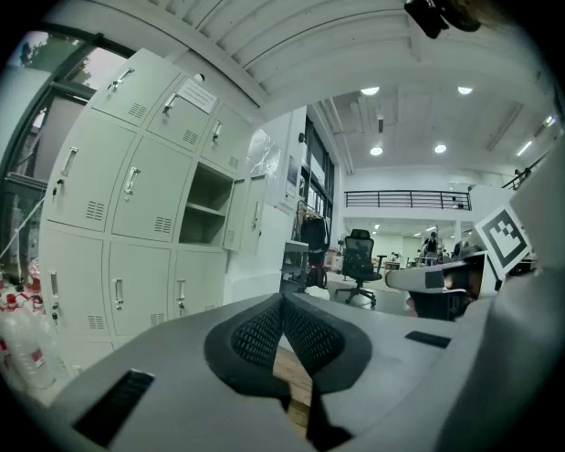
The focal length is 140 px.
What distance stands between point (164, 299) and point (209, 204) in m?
0.751

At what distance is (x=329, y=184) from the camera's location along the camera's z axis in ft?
20.104

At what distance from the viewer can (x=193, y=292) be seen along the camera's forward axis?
2.081 ft

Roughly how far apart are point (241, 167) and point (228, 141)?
0.186 m

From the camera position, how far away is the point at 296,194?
2.586m

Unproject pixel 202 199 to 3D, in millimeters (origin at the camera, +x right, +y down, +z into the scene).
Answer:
(-631, -209, 987)

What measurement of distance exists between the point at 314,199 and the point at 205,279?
4304 mm

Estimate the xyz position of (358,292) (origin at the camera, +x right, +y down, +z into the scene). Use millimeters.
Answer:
(1397, 1230, 2212)

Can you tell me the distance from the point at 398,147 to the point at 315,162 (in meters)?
4.261

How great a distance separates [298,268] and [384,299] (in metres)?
1.970

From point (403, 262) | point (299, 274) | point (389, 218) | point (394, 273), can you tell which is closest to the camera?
point (394, 273)

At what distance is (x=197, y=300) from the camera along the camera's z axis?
0.649 meters

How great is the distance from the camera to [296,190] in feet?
8.446

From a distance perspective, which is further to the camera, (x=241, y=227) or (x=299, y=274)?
(x=299, y=274)

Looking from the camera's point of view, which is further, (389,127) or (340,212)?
(340,212)

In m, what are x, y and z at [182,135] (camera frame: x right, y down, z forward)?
(-0.497, -0.450, 0.523)

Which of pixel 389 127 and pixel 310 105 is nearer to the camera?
pixel 310 105

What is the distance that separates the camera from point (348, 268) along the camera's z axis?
2.318 m

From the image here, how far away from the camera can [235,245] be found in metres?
0.737

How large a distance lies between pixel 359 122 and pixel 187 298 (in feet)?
21.481

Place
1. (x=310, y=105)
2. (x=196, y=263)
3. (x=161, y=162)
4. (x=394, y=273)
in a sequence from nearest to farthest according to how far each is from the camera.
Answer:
(x=394, y=273)
(x=161, y=162)
(x=196, y=263)
(x=310, y=105)

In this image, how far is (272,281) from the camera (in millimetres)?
1116

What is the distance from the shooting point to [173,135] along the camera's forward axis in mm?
490
